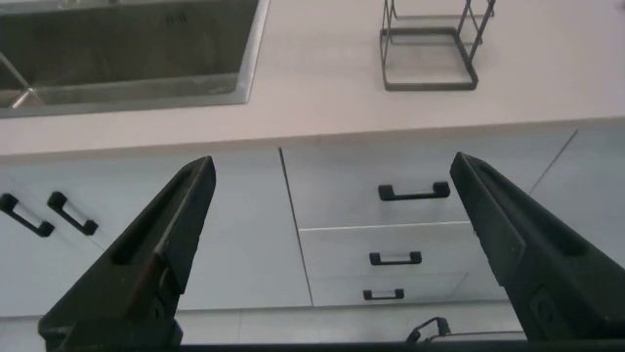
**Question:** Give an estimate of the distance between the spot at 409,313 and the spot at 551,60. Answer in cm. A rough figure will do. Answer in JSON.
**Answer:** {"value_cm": 77}

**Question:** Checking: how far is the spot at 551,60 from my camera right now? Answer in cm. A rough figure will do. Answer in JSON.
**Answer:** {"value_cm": 44}

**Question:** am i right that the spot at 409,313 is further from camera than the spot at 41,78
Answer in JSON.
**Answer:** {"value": true}

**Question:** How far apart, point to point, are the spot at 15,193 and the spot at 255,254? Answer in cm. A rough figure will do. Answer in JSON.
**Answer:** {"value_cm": 37}

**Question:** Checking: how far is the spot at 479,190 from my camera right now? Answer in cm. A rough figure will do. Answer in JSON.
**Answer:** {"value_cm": 11}

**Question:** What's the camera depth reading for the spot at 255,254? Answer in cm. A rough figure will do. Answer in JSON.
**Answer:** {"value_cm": 61}

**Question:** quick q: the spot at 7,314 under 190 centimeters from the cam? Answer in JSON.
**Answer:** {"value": true}

